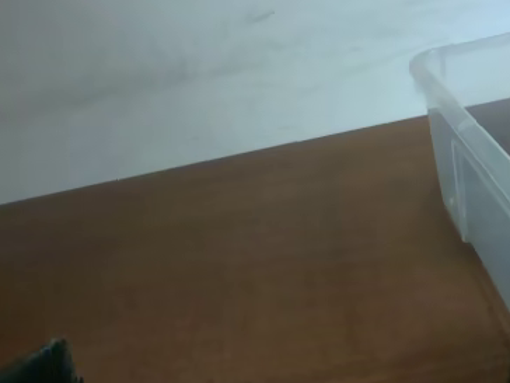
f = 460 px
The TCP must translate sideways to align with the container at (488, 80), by 16.3 cm right.
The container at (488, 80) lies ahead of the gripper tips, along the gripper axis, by 32.6 cm.
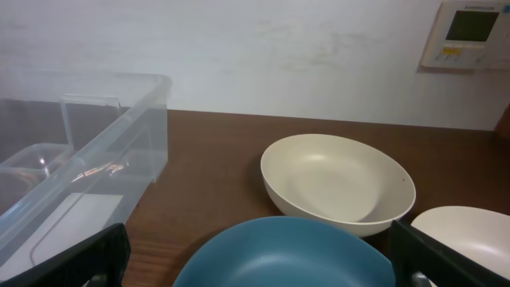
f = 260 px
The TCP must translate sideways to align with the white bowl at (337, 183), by 13.0 cm right.
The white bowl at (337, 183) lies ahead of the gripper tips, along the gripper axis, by 26.8 cm.
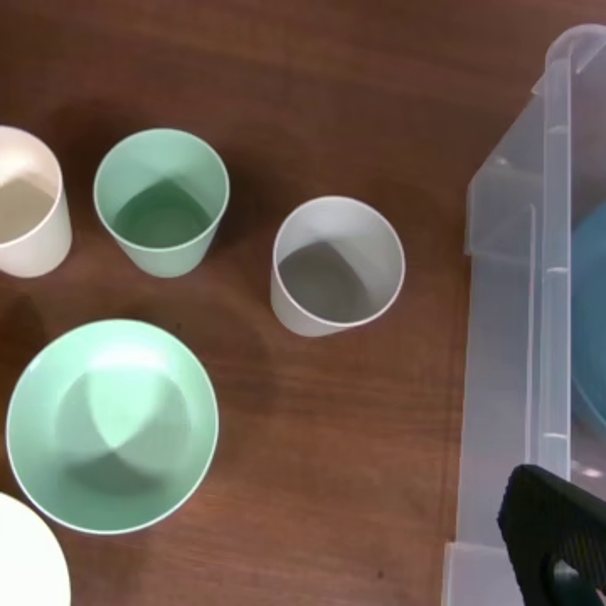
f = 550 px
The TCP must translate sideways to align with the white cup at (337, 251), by 6.1 cm right.
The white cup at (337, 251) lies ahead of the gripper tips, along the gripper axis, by 28.2 cm.
